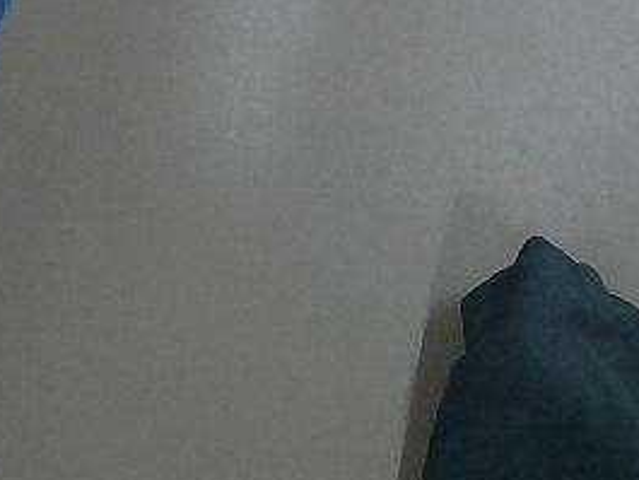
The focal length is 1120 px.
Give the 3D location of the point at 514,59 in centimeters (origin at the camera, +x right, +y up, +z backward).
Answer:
(7.4, 6.8, -42.3)

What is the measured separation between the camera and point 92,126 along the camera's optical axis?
362 mm

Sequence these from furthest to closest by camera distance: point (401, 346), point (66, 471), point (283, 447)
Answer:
point (401, 346) > point (283, 447) > point (66, 471)

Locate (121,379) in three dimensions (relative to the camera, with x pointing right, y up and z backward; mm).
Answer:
(-58, -42, -341)

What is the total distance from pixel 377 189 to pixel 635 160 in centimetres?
11.0

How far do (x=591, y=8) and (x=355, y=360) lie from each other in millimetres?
180

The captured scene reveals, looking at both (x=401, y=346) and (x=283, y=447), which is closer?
(x=283, y=447)

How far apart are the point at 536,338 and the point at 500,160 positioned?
0.229ft

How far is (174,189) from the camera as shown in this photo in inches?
14.36

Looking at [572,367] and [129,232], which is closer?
[129,232]

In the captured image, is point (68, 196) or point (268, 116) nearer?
point (68, 196)

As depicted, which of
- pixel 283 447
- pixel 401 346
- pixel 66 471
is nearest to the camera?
pixel 66 471

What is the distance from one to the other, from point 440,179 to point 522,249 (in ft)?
0.131

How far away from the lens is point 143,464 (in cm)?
33.6

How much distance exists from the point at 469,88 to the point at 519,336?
96 millimetres

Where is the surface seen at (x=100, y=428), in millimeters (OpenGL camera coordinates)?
(-63, -55, -335)

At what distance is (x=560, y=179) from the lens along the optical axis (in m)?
0.413

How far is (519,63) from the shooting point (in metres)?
0.423

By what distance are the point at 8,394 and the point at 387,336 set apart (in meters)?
0.118

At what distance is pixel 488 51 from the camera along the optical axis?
0.420 metres

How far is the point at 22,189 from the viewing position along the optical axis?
350 millimetres

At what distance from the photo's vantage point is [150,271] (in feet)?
1.162

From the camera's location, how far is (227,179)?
1.219 ft
